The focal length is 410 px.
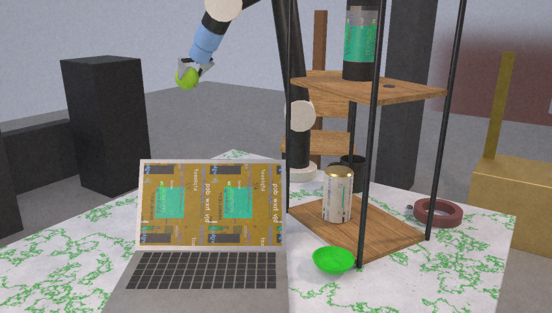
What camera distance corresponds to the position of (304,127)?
3.703 feet

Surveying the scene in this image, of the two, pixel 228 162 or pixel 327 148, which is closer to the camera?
pixel 228 162

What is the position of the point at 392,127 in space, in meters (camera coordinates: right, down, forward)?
(0.732, -0.181, 2.553)

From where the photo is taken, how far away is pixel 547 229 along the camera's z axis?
2096mm

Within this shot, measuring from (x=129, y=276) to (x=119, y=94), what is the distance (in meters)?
2.137

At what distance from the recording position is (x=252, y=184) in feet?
2.788

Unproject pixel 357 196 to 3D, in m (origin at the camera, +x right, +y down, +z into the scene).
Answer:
(0.215, 0.105, 1.071)

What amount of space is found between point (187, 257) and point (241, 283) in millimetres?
139

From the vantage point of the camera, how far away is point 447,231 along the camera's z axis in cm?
92.8

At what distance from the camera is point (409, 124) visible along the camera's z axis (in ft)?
8.403

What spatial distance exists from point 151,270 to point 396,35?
2087 mm

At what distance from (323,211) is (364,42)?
38.3 cm

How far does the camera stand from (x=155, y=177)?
0.850 meters

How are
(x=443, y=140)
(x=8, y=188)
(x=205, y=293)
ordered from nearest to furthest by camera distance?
1. (x=205, y=293)
2. (x=443, y=140)
3. (x=8, y=188)

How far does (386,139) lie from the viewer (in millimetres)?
2598

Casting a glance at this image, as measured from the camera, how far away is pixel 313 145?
2406 millimetres

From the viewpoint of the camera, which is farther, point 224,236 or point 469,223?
point 469,223
